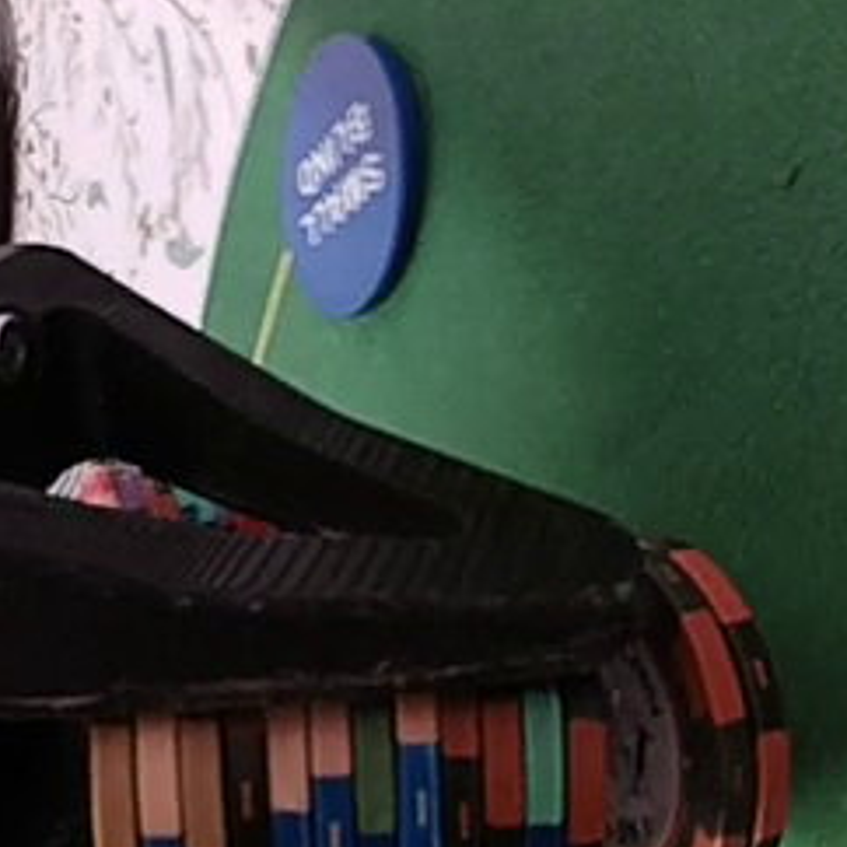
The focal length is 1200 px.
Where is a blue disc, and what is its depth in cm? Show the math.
Pixel: (351, 173)
Edge pixels: (351, 36), (351, 316)
Span in the image = 316 - 36 = 280 px
True span ≈ 4.7 cm
Depth = focal length * true span / span in the image = 1200 * 4.7 / 280 = 20.1 cm
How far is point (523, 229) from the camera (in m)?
0.159
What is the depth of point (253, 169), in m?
0.244
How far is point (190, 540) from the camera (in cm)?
8.6
